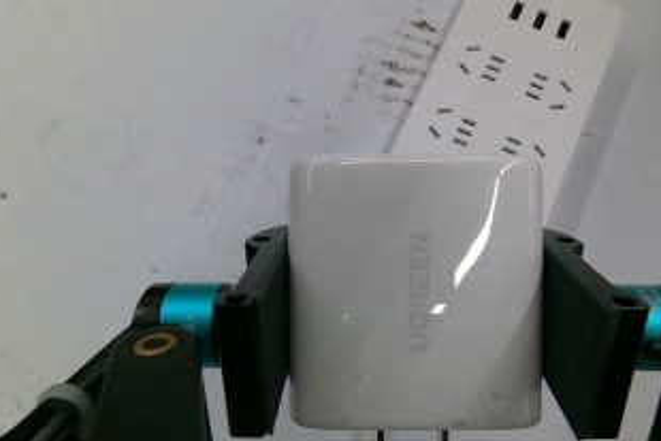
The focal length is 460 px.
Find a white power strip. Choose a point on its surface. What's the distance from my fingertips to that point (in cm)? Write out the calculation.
Where the fingertips would meet: at (406, 286), depth ≈ 11.4 cm
White power strip: at (508, 88), depth ≈ 24.6 cm
Ahead = object depth - fingertip depth = 24.6 - 11.4 = 13.2 cm
Right of the fingertips ≈ 6.6 cm
Down from the fingertips ≈ -9.7 cm
Total distance = √(ahead² + right² + down²) = √(13.2² + 6.6² + (-9.7)²) = 17.7 cm
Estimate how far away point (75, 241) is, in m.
0.254
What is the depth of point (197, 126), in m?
0.271
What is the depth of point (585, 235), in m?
0.258
